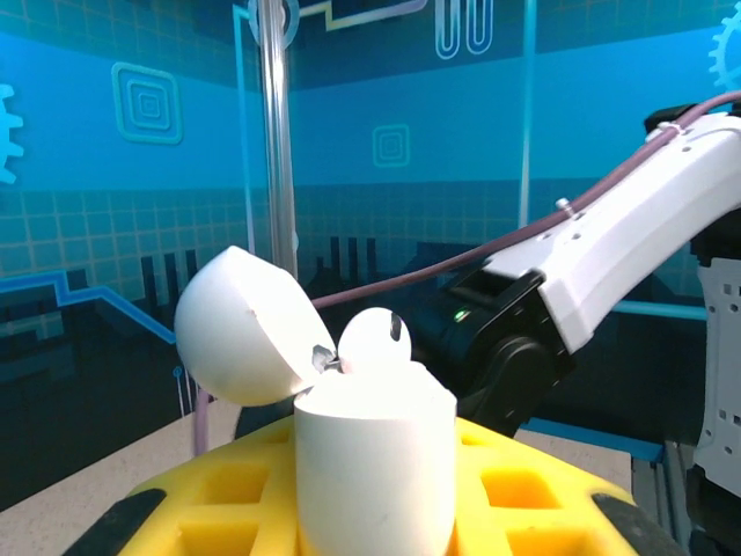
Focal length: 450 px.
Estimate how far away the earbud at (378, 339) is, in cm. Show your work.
True size ≈ 1.4 cm
Edges: (340, 339), (410, 339)
Size in pixels = 410 - 340 = 70 px
Depth = focal length × true size / size in pixels = 450 × 1.4 / 70 = 9.0 cm
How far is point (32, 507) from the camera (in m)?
0.58
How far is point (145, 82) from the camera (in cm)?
70.6
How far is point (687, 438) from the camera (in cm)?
68.1
